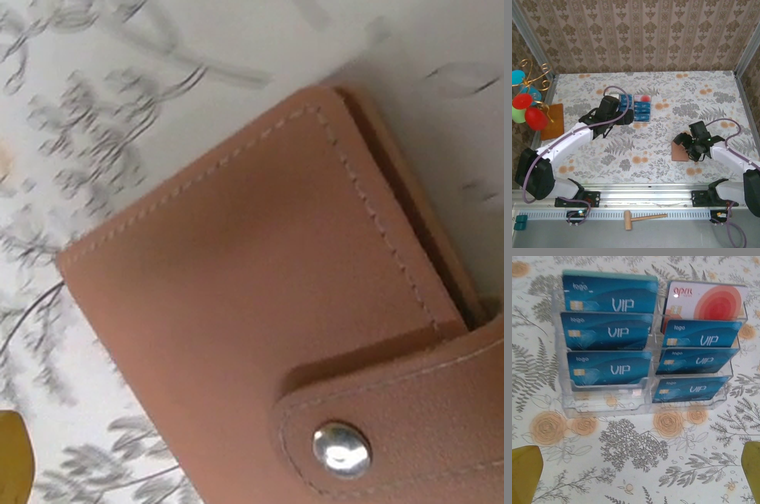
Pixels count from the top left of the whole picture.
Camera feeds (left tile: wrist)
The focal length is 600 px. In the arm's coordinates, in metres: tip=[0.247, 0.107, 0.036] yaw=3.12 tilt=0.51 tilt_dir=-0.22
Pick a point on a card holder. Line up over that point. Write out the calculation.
Card holder: at (259, 302)
Where the gripper would land: (309, 428)
Gap right in the image ≈ -0.011 m
Gap up in the image ≈ 0.018 m
Image right, in the arm's axes = (cos(yaw), sin(yaw)) = (cos(3.12), sin(3.12)) = (-1.000, 0.022)
Image up, in the arm's axes = (-sin(yaw), cos(yaw)) = (-0.022, -1.000)
Move = gap right * image right + gap up * image up = -0.011 * (-1.000, 0.022) + 0.018 * (-0.022, -1.000) = (0.011, -0.018) m
New position = tip + move = (0.247, 0.107) + (0.011, -0.018) = (0.258, 0.089) m
Distance to move = sqrt(0.011^2 + (-0.018)^2) = 0.021 m
Lined up before the move (within 0.02 m)? 0.021 >= 0.02, so no
